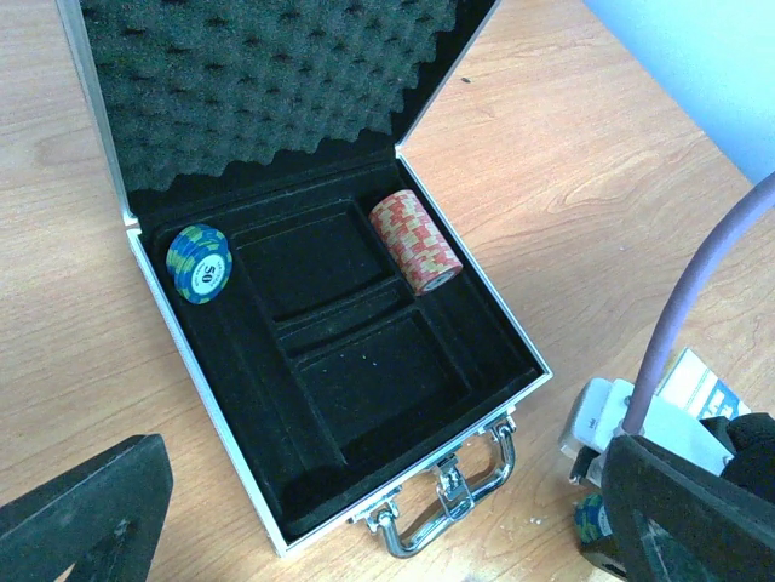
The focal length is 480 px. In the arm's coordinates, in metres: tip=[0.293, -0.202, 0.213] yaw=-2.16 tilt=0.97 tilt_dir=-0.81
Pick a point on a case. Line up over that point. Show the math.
Case: at (257, 120)
Where the gripper would land: (283, 518)
Error right in the picture ≈ -0.043 m
Error up in the picture ≈ 0.202 m
Picture right, in the arm's axes = (cos(yaw), sin(yaw)) = (cos(-2.16), sin(-2.16)) = (-0.556, -0.831)
Picture up, in the arm's axes = (-sin(yaw), cos(yaw)) = (0.831, -0.556)
Move = error right × picture right + error up × picture up = -0.043 × (-0.556, -0.831) + 0.202 × (0.831, -0.556) = (0.192, -0.077) m
New position = tip + move = (0.293, -0.202) + (0.192, -0.077) = (0.485, -0.279) m
Length of the move = √(0.192² + (-0.077)²) = 0.207 m
Already lined up (within 0.02 m)? 0.207 ≥ 0.02, so no
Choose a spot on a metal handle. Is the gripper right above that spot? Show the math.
Metal handle: at (458, 497)
Where the gripper would land: (283, 518)
Error right in the picture ≈ 0.106 m
Error up in the picture ≈ 0.014 m
Picture right, in the arm's axes = (cos(yaw), sin(yaw)) = (cos(-2.16), sin(-2.16)) = (-0.556, -0.831)
Picture up, in the arm's axes = (-sin(yaw), cos(yaw)) = (0.831, -0.556)
Move = error right × picture right + error up × picture up = 0.106 × (-0.556, -0.831) + 0.014 × (0.831, -0.556) = (-0.047, -0.096) m
New position = tip + move = (0.293, -0.202) + (-0.047, -0.096) = (0.246, -0.298) m
Length of the move = √((-0.047)² + (-0.096)²) = 0.107 m
Lined up (within 0.02 m)? 0.107 ≥ 0.02, so no
